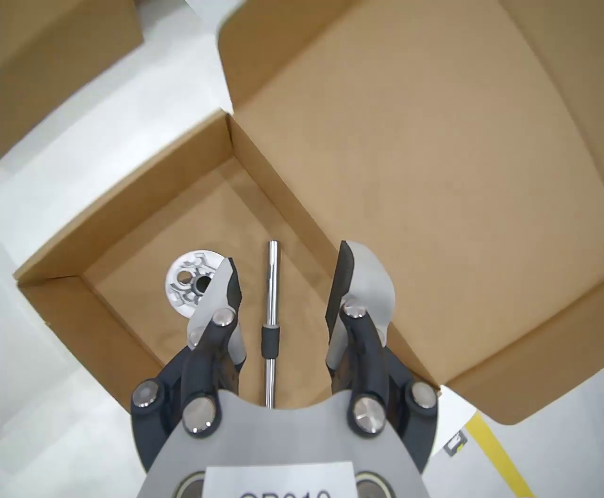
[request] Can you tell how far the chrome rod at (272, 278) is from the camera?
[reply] 23.9 cm
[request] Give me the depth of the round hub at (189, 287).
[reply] 23.3 cm
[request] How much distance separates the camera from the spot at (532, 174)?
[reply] 17.9 cm
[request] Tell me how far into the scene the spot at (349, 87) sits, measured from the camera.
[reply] 17.3 cm
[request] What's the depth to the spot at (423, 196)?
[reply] 18.6 cm
